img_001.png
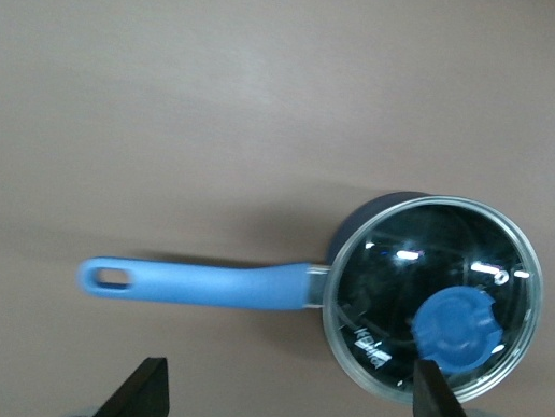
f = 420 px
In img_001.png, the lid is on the right.
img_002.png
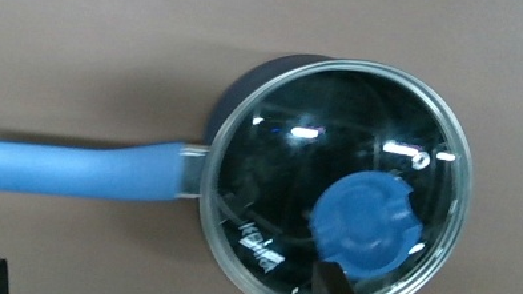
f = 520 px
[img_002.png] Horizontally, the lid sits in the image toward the right.
